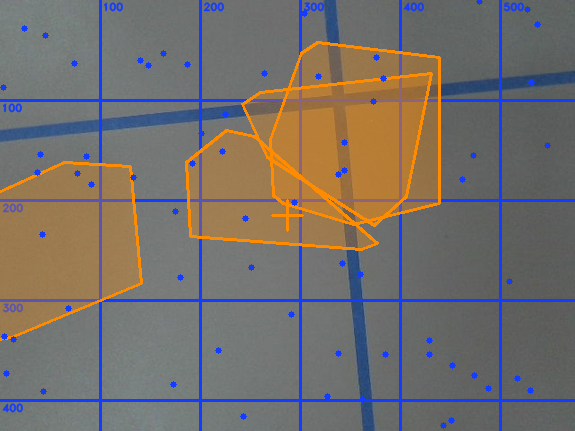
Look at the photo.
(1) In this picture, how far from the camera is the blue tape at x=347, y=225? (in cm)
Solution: Approximately 34.7 centimetres.
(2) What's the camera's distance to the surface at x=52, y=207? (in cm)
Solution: Approximately 35.1 centimetres.
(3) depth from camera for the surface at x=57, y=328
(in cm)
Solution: Approximately 35.6 centimetres.
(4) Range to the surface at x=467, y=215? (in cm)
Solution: Approximately 34.4 centimetres.
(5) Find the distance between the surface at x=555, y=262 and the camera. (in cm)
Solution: Approximately 34.4 centimetres.
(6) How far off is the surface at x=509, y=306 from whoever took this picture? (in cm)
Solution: Approximately 34.7 centimetres.
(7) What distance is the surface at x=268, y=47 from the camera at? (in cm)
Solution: Approximately 34.1 centimetres.
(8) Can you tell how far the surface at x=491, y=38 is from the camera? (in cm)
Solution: Approximately 33.7 centimetres.
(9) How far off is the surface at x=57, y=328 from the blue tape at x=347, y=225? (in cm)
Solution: Approximately 26.1 centimetres.
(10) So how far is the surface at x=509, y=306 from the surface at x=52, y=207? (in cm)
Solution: Approximately 39.0 centimetres.
